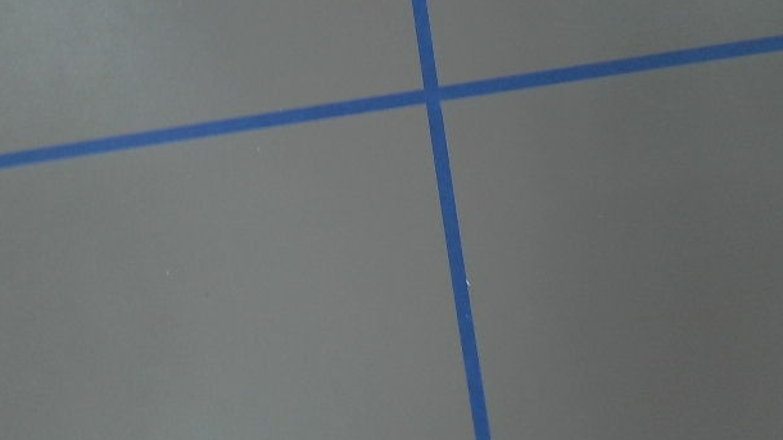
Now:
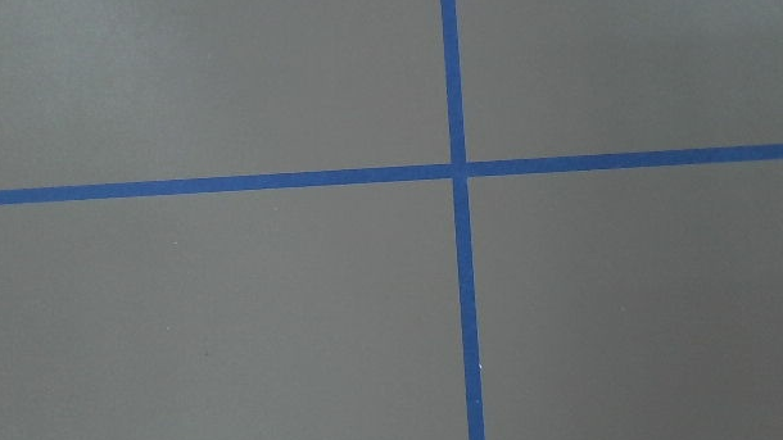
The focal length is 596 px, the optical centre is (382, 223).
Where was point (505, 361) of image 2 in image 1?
[490, 275]
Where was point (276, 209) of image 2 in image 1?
[259, 149]
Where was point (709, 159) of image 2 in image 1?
[677, 62]
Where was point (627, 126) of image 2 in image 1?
[593, 36]
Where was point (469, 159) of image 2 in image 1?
[441, 83]
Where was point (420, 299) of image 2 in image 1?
[404, 223]
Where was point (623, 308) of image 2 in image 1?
[601, 215]
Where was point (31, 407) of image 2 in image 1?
[46, 357]
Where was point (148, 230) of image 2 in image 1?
[138, 180]
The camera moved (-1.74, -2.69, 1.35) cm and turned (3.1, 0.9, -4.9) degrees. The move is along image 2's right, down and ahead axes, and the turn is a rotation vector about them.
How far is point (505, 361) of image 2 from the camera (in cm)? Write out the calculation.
Same point in image 1: (490, 275)
Lens distortion: small
Without the rotation = (490, 275) rotated by (-3.1, -0.9, 4.9) degrees = (475, 316)
Shift in y = 316 - 361 = -45 px
Pixels from centre = 316 - 223 = 93 px
Depth = (focal length * move down - pixels from centre * move ahead) / shift = (596 * (-2.69) - 93 * 1.35) / (-45) = (-1603.24 - 125.55) / (-45) = -1728.79 / (-45) = 38.4 cm
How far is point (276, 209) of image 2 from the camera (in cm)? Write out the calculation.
Same point in image 1: (259, 149)
Lens distortion: small
Without the rotation = (259, 149) rotated by (-3.1, -0.9, 4.9) degrees = (255, 171)
Shift in y = 171 - 209 = -38 px
Pixels from centre = 171 - 223 = -52 px
Depth = (focal length * move down - pixels from centre * move ahead) / shift = (596 * (-2.69) - (-52) * 1.35) / (-38) = (-1603.24 - (-70.2)) / (-38) = -1533.04 / (-38) = 40.3 cm
